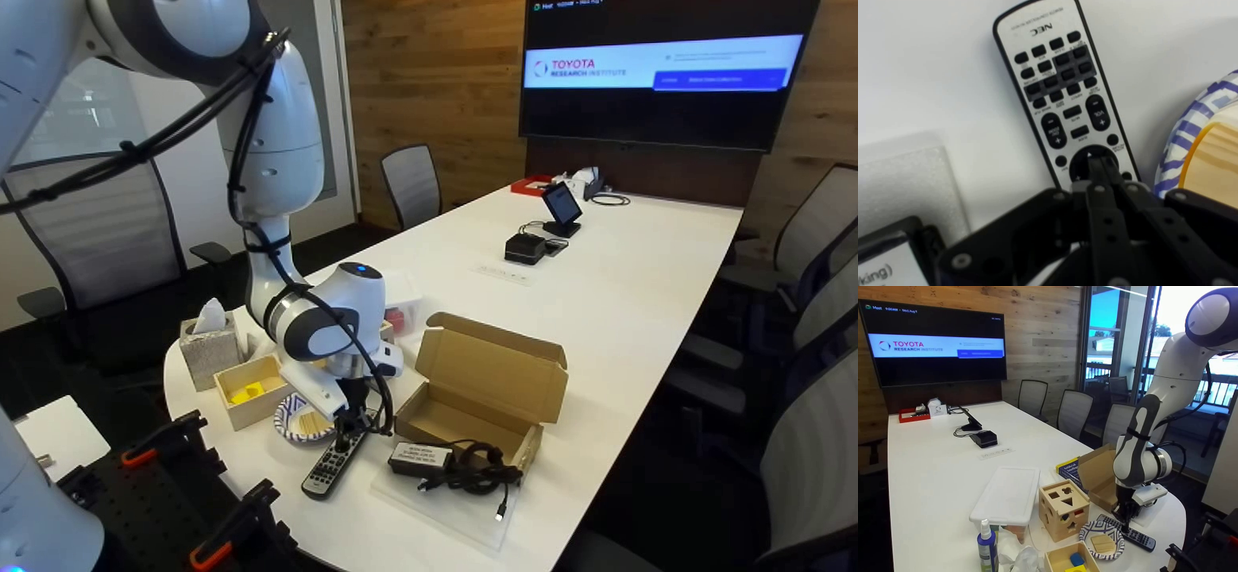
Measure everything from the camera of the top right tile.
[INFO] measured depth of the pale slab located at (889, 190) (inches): 7.1
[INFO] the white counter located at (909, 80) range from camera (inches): 6.9
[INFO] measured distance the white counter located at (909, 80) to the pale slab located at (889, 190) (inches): 2.8
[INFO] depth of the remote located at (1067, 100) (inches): 6.7
